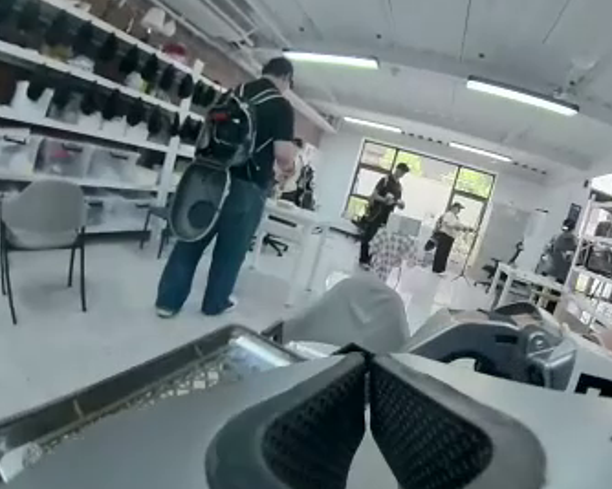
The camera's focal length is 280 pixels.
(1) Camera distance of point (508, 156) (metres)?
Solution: 3.846 metres
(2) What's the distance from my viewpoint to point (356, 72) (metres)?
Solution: 3.527 metres
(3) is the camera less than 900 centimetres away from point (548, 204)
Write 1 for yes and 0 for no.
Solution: 1
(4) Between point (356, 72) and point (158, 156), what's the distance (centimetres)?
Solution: 286.6 centimetres
